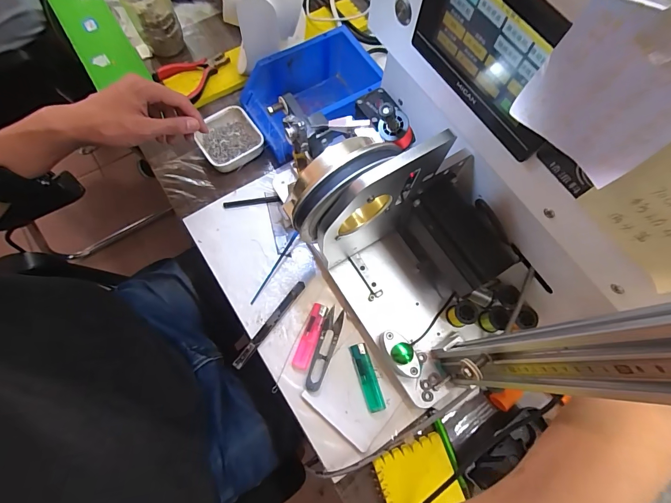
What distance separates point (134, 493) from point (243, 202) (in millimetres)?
341

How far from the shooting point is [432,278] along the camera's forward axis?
442 mm

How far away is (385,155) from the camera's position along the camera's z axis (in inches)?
11.08

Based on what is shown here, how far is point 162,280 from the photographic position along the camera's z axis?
0.564m

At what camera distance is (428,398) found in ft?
1.284

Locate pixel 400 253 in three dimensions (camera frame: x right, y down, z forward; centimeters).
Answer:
(8.6, 0.3, 45.1)

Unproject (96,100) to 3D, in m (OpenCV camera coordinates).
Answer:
(-0.254, -0.160, 0.363)

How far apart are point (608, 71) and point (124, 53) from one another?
0.662m

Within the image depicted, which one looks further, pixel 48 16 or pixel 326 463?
pixel 48 16

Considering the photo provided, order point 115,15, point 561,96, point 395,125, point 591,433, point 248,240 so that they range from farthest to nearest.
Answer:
1. point 115,15
2. point 248,240
3. point 395,125
4. point 591,433
5. point 561,96

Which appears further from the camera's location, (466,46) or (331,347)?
(331,347)

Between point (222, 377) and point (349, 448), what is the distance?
0.223 m

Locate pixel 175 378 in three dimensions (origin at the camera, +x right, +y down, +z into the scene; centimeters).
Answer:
(-21.8, 17.3, 46.5)

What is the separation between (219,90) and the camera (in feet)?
1.786

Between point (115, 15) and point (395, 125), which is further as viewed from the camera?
point (115, 15)

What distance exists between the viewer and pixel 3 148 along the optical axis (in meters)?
0.342

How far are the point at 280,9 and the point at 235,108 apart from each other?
0.463 ft

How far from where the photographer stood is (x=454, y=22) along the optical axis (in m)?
0.245

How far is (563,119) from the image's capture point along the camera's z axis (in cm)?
20.1

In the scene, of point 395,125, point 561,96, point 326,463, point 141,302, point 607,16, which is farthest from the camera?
point 141,302

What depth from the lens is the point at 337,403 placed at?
16.04 inches

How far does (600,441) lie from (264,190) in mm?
437

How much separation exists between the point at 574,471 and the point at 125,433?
36.5 cm
